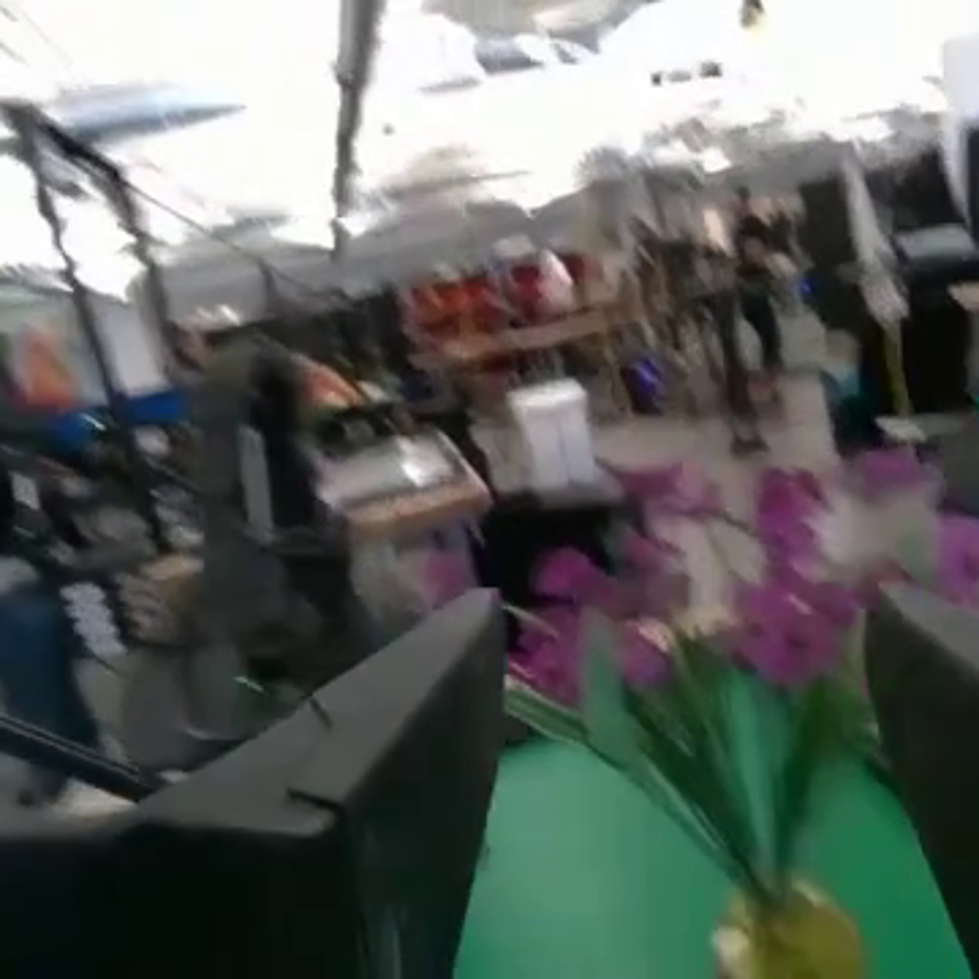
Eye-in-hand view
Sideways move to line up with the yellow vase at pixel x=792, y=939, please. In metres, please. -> 0.083 right
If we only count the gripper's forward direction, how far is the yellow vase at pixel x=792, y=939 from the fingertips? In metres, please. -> 0.211
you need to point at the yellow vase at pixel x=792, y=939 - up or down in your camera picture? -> down
